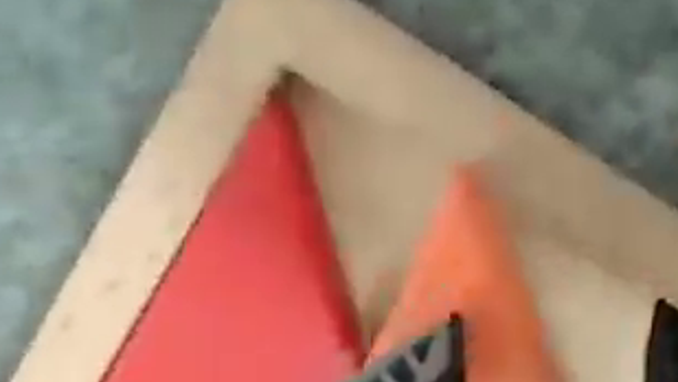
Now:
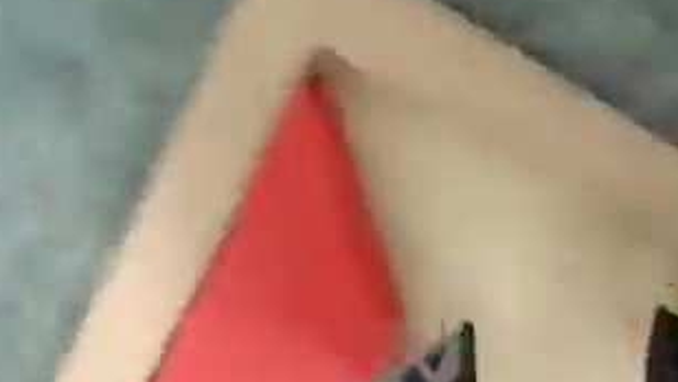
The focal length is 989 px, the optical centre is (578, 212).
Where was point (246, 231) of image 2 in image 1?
[214, 234]
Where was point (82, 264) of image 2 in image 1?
[53, 255]
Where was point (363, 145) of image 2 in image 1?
[328, 159]
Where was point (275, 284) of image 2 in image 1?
[239, 285]
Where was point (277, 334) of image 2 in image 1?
[239, 331]
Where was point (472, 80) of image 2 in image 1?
[435, 106]
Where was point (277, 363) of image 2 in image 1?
[237, 358]
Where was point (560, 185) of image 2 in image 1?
[512, 205]
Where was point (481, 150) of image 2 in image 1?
[440, 169]
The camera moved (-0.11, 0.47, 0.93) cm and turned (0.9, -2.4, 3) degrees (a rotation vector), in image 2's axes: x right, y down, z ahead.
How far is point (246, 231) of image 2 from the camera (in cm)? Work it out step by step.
Match in image 1: (214, 234)
Lens distortion: small
Without the rotation = (214, 234) rotated by (-0.9, 2.4, -3) degrees = (262, 267)
Parallax in y = 267 - 231 = 36 px
Pixels from centre = 267 - 212 = 55 px
Depth = (focal length · move down - pixels from centre · move ahead) / parallax = (989 · 0.47 - 55 · 0.93) / 36 = (464.83 - 51.15) / 36 = 413.68 / 36 = 11.5 cm
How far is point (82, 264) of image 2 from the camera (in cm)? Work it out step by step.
Match in image 1: (53, 255)
Lens distortion: small
Without the rotation = (53, 255) rotated by (-0.9, 2.4, -3) degrees = (108, 295)
Parallax in y = 295 - 264 = 31 px
Pixels from centre = 295 - 212 = 83 px
Depth = (focal length · move down - pixels from centre · move ahead) / parallax = (989 · 0.47 - 83 · 0.93) / 31 = (464.83 - 77.19) / 31 = 387.64 / 31 = 12.5 cm
